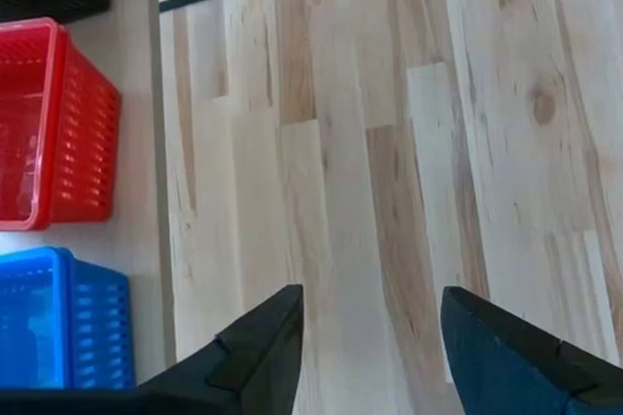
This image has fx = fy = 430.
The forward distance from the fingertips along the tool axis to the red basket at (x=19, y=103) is 22.2 cm.
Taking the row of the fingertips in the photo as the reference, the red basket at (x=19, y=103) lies above it.
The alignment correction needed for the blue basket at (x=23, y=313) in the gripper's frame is 22.7 cm to the left and 9.5 cm down.
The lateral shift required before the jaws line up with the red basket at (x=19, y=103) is 24.4 cm to the left.
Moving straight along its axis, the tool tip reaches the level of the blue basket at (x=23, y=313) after 15.4 cm.
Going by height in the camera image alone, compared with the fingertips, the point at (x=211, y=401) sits lower.
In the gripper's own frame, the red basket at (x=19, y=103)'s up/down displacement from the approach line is 3.9 cm up.
